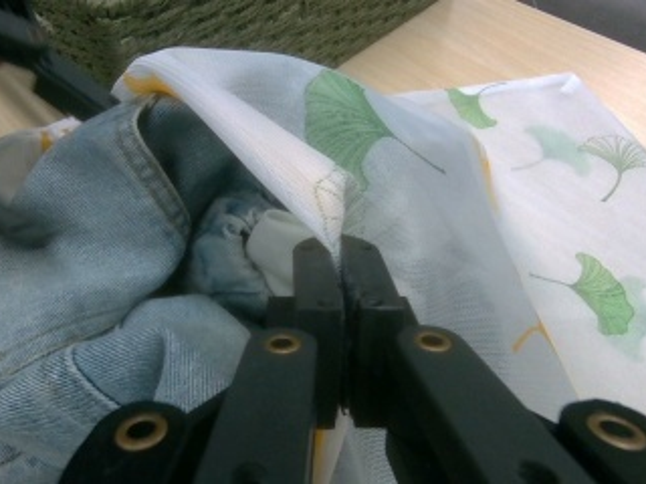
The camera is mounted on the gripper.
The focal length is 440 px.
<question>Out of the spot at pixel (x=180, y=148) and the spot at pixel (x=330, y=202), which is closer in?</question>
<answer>The spot at pixel (x=330, y=202).</answer>
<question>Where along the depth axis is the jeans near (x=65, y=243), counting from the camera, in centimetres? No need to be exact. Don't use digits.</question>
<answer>Twelve centimetres.</answer>
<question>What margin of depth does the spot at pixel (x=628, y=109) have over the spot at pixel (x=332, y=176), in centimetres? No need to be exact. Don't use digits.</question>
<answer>Twenty-five centimetres.</answer>
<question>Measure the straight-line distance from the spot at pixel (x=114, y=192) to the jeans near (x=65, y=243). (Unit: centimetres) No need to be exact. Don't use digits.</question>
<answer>Two centimetres.</answer>
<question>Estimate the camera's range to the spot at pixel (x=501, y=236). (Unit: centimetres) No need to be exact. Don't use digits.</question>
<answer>Twenty-six centimetres.</answer>
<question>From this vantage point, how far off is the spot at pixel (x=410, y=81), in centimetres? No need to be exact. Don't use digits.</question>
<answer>Thirty-seven centimetres.</answer>
